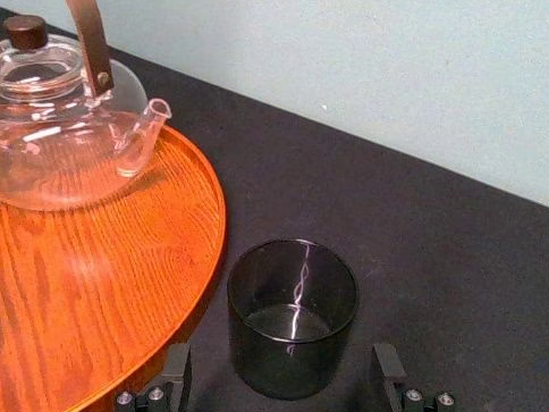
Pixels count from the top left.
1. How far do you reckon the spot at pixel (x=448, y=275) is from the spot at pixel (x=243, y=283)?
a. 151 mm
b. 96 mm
a
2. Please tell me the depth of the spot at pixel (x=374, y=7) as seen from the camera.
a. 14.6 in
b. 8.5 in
a
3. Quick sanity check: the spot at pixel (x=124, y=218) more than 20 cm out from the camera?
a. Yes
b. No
a
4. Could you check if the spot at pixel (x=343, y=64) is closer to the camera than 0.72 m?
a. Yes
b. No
a
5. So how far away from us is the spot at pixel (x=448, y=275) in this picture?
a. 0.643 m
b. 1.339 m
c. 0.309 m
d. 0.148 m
c
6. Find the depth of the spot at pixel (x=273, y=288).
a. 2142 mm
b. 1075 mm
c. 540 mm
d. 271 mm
d
